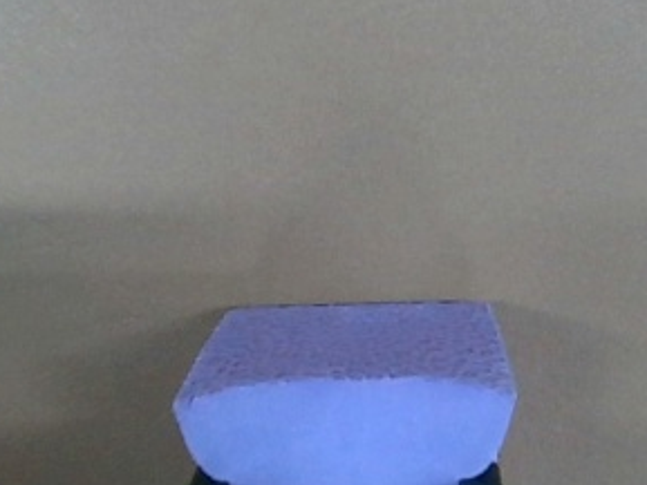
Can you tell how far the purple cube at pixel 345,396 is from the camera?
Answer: 14.4 cm
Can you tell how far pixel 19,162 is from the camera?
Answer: 21.1 cm
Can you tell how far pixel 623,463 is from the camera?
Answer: 21.4 cm
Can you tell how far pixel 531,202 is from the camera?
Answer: 20.4 cm
